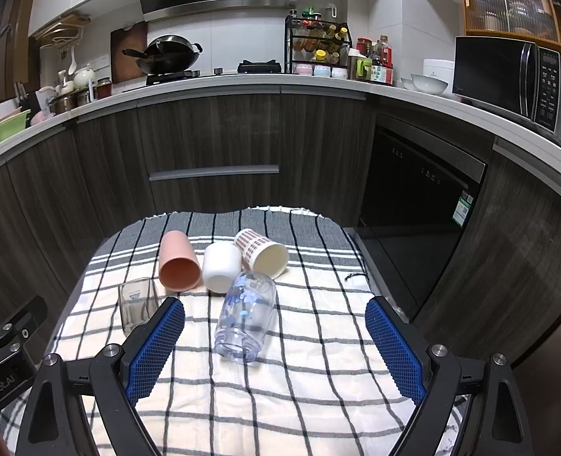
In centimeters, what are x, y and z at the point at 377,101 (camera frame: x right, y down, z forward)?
(40.4, -52.4, 85.6)

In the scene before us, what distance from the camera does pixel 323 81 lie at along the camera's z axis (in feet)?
2.670

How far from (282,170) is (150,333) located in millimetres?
1008

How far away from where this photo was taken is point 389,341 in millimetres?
84

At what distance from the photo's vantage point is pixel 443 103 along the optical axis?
18.24 inches

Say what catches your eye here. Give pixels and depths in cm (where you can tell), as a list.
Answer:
- patterned paper cup [261,252]: 38.7 cm
- white cup [222,267]: 36.7 cm
- clear flowered cup [245,316]
- pink cup [179,263]

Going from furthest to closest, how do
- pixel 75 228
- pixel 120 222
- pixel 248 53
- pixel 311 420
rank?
pixel 248 53 > pixel 120 222 > pixel 75 228 > pixel 311 420

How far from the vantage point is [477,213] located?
1.425 ft

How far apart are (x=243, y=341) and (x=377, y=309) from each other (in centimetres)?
21.2

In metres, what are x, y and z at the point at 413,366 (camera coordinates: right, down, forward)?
(0.045, 0.046, 0.063)

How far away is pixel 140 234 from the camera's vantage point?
20.61 inches

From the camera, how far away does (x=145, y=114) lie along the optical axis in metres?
0.814

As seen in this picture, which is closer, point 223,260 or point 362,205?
point 223,260

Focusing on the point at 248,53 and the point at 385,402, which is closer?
the point at 385,402

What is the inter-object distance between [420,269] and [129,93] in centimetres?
125.7

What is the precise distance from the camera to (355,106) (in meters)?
0.897

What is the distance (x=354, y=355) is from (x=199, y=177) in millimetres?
937

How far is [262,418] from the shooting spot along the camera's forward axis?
22.5cm
